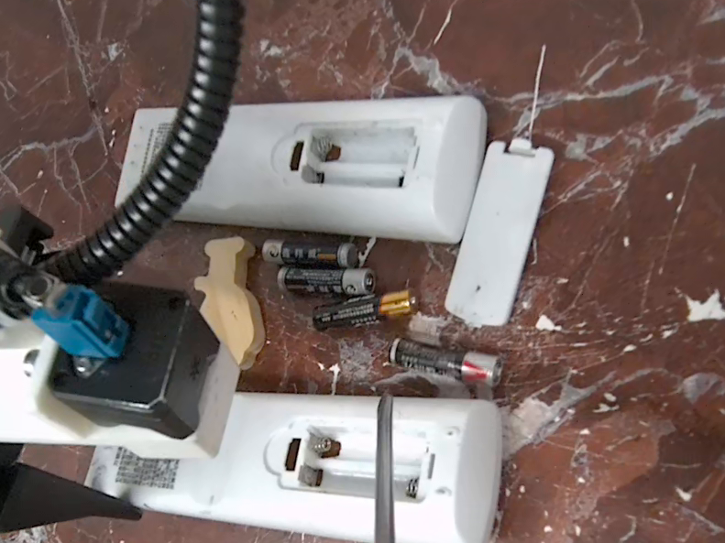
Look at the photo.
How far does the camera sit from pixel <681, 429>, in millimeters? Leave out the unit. 186
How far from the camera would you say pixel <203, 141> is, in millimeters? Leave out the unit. 141
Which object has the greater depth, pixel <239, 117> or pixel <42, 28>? pixel <42, 28>
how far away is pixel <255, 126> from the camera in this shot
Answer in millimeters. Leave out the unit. 279
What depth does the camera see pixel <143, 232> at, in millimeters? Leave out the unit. 148
